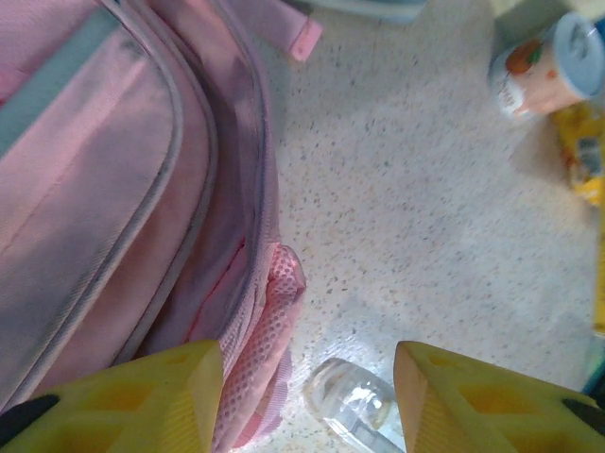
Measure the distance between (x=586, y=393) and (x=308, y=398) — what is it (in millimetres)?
311

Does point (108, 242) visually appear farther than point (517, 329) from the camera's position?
No

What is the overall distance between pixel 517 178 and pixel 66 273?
376mm

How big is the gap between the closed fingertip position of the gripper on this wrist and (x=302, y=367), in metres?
0.158

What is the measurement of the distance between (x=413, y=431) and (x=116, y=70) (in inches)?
6.05

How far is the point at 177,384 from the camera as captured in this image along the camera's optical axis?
2.68 inches

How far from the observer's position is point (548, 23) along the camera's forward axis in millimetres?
336

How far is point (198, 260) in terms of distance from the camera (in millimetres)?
160

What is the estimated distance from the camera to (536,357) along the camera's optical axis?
0.339 meters

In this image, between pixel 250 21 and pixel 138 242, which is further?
pixel 250 21

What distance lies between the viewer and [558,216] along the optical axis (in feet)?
1.238

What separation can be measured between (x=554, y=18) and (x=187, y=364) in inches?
16.60

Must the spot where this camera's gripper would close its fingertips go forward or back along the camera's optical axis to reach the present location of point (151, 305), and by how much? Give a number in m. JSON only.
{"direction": "forward", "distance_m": 0.054}

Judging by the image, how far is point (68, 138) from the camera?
13.0 centimetres

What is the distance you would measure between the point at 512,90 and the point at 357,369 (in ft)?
0.947

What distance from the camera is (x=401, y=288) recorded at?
0.281m

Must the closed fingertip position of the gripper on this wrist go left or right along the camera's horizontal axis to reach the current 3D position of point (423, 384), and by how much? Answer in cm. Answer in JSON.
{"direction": "right", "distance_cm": 2.2}

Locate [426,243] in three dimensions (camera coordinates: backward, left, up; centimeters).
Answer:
(-29.7, -10.1, -1.5)

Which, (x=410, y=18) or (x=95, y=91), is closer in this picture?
(x=95, y=91)

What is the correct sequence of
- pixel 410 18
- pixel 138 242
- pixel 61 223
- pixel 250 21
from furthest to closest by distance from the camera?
pixel 410 18
pixel 250 21
pixel 138 242
pixel 61 223

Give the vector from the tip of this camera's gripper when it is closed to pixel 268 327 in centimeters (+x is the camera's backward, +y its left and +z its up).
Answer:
(-7.6, 1.7, -1.3)

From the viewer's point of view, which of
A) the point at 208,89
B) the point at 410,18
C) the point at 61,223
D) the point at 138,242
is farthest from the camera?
the point at 410,18

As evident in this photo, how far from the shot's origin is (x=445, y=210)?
0.310m

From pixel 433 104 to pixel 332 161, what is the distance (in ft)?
0.396

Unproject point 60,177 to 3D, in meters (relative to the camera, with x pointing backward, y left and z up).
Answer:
(-0.129, 0.085, 0.017)

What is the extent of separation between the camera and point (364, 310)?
0.265m

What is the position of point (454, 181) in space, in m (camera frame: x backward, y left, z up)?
(-0.318, -0.132, 0.038)
